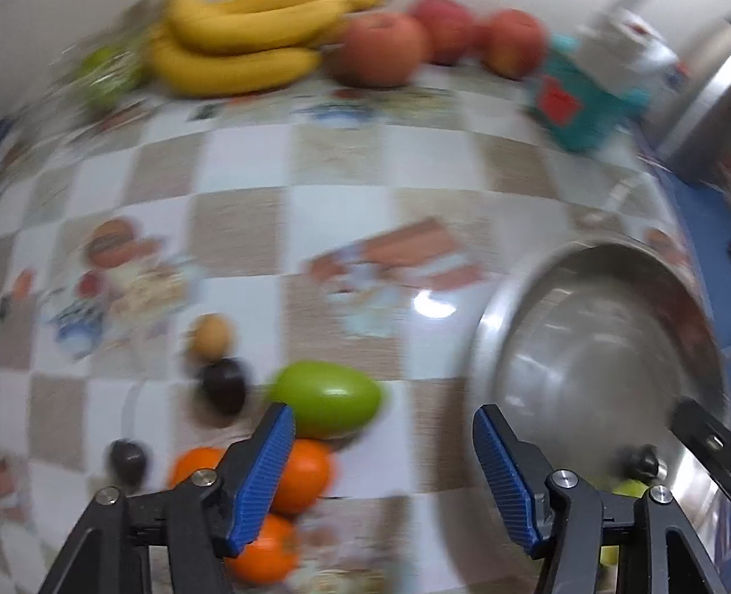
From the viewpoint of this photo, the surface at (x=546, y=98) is 0.249 metres away.
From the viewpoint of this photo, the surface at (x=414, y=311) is 0.197 metres away.
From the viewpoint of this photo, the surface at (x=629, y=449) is 0.173 metres away.
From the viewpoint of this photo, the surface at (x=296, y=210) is 0.214 metres away.
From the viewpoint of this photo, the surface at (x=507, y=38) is 0.253 metres away.
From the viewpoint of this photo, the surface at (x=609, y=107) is 0.201 metres away.
